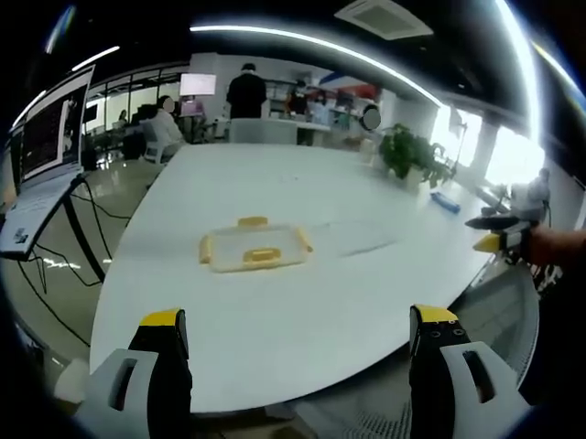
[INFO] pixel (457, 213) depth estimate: 727 mm
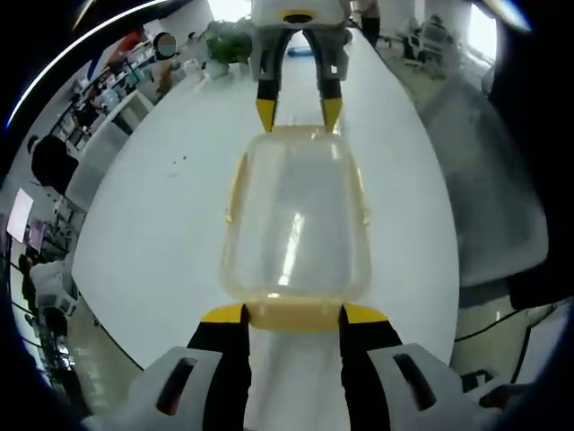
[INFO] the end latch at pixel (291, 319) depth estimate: 107 mm
